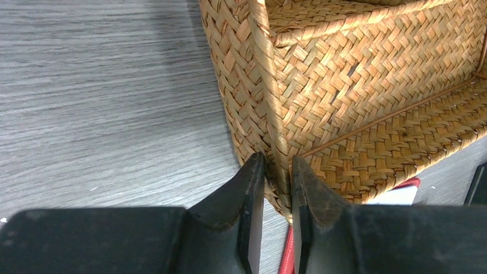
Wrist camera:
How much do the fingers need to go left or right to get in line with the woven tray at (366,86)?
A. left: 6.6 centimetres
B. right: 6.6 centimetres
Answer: B.
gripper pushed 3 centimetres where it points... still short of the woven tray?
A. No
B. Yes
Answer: B.
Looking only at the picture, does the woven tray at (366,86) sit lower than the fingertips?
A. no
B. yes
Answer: A.
